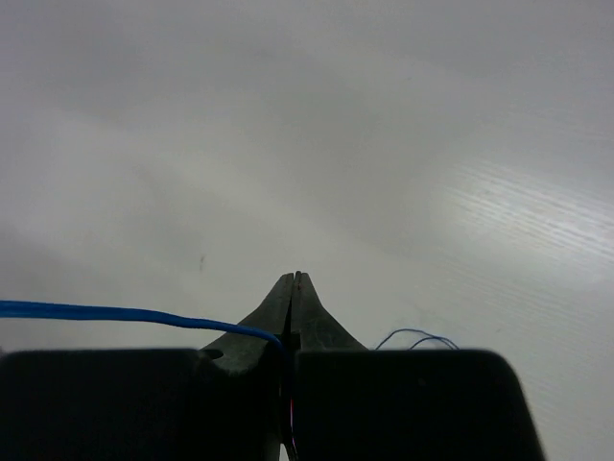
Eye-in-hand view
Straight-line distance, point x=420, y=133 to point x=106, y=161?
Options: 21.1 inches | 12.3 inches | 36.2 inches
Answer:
12.3 inches
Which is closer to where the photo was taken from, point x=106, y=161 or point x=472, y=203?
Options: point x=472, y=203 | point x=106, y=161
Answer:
point x=472, y=203
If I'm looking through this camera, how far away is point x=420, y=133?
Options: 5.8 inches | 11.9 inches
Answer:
11.9 inches
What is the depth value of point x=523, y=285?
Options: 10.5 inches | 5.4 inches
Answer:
10.5 inches
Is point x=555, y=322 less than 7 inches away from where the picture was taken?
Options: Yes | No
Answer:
No
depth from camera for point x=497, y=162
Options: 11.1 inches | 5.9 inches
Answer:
11.1 inches
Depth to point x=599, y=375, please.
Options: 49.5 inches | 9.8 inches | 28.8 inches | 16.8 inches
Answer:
9.8 inches
